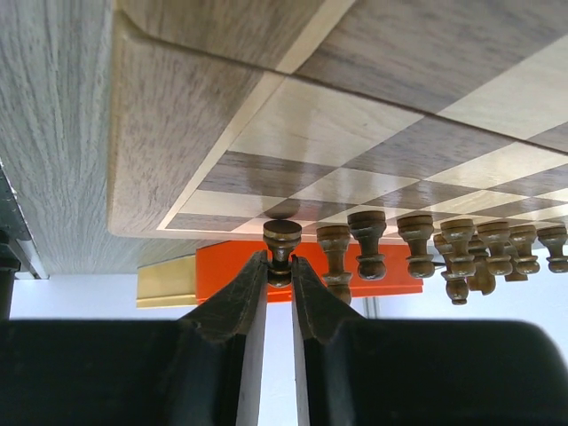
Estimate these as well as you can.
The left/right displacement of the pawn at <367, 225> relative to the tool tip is 36 millimeters to the right.
